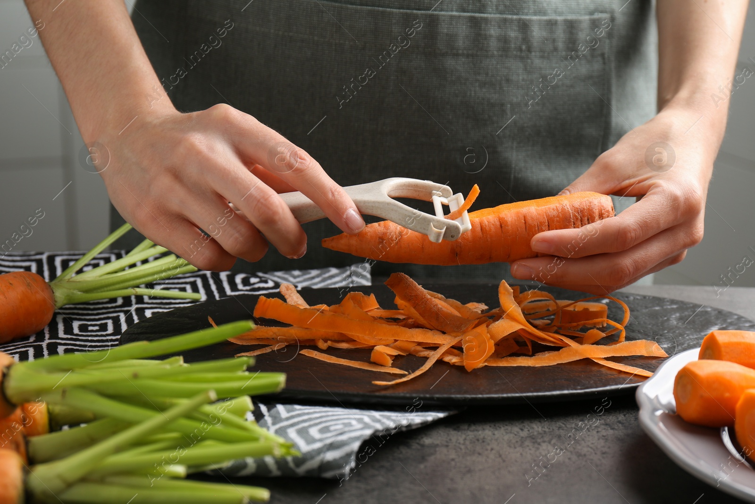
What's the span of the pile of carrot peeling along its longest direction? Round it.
The longest side of the pile of carrot peeling is approximately 27 centimetres.
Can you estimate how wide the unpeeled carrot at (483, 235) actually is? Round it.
To grasp the unpeeled carrot at (483, 235), the gripper must open about 3 centimetres.
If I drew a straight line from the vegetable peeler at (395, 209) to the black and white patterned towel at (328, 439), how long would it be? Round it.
The Euclidean distance from the vegetable peeler at (395, 209) to the black and white patterned towel at (328, 439) measures 14 centimetres.
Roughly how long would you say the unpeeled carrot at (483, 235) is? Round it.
The longest side of the unpeeled carrot at (483, 235) is approximately 19 centimetres.
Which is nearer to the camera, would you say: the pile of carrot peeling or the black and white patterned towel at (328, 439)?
In this photo, of the pile of carrot peeling and the black and white patterned towel at (328, 439), the one closer to the camera is the black and white patterned towel.
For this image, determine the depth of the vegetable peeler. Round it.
Looking through the camera, the vegetable peeler is about 53 centimetres away.
